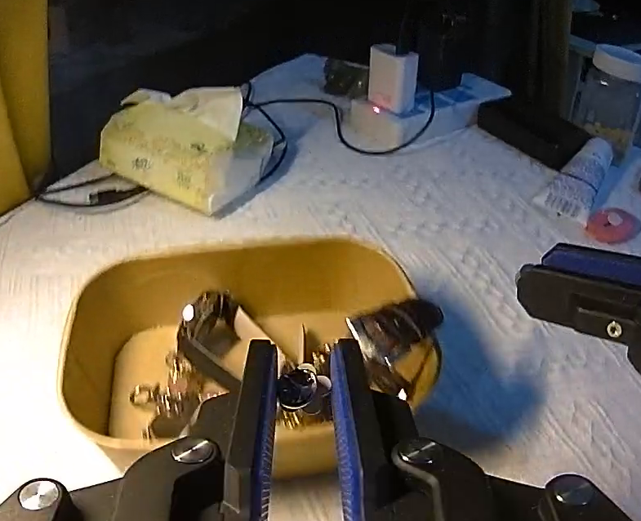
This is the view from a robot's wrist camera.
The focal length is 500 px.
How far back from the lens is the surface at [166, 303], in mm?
Close to 270 millimetres.
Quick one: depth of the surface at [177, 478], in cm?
Around 7.2 centimetres.
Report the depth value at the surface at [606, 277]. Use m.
Its depth is about 0.144 metres.
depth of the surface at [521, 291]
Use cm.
Close to 16.1 centimetres.
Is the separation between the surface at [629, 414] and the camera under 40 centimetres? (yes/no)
Yes
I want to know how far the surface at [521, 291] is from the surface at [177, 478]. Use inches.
I get 5.0 inches.
